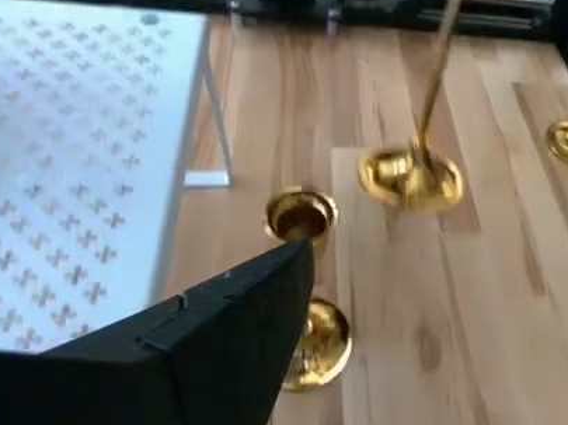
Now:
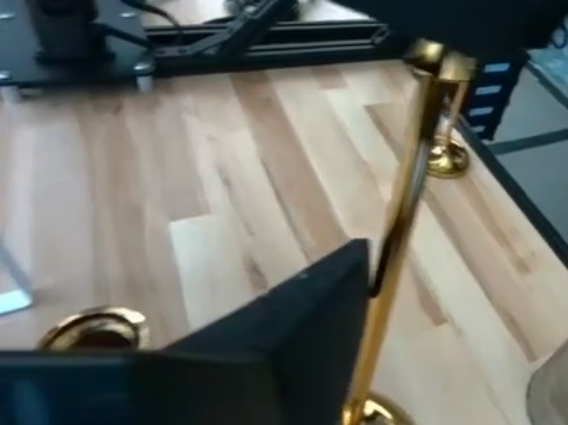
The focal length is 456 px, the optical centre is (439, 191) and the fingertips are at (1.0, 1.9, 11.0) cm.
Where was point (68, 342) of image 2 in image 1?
[285, 208]
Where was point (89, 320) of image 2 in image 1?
[302, 195]
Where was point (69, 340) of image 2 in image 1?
[287, 205]
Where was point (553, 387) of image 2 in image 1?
out of view
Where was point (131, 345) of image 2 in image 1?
[323, 224]
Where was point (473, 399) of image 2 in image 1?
[554, 367]
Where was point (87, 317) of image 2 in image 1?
[301, 193]
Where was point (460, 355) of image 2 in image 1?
[552, 327]
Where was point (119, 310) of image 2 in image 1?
[321, 194]
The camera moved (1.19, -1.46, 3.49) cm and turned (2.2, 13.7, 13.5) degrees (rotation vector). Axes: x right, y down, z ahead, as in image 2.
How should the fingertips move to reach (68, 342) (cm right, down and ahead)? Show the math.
Match in image 1: (285, 208)
Lens distortion: small
Without the rotation = (285, 208) rotated by (-2.2, -13.7, -13.5) degrees = (162, 282)
Disparity in x = 162 - 68 = 94 px
Pixels from centre = 162 - 439 = -277 px
Depth = (focal length · move right - pixels from centre · move ahead) / disparity = (456 · 1.19 - (-277) · 3.49) / 94 = (542.64 - (-966.73)) / 94 = 1509.37 / 94 = 16.1 cm
Right of the camera ≈ -13.3 cm
Down from the camera ≈ 5.4 cm
From the fingertips = (right, down, depth) - fingertips = (-13.3, 5.4, 16.1) - (1.0, 1.9, 11.0) = (-14.3, 3.5, 5.1) cm
Between the fingers? no
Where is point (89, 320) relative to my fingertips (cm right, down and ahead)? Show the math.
Match in image 1: (302, 195)
Lens distortion: small
Without the rotation = (302, 195) rotated by (-2.2, -13.7, -13.5) degrees = (179, 263)
Disparity in x = 179 - 89 = 90 px
Pixels from centre = 179 - 439 = -260 px
Depth = (focal length · move right - pixels from centre · move ahead) / disparity = (456 · 1.19 - (-260) · 3.49) / 90 = (542.64 - (-907.4)) / 90 = 1450.04 / 90 = 16.1 cm
Right of the camera ≈ -12.6 cm
Down from the camera ≈ 4.6 cm
From the fingertips = (right, down, depth) - fingertips = (-12.6, 4.6, 16.1) - (1.0, 1.9, 11.0) = (-13.6, 2.7, 5.1) cm
Between the fingers? no
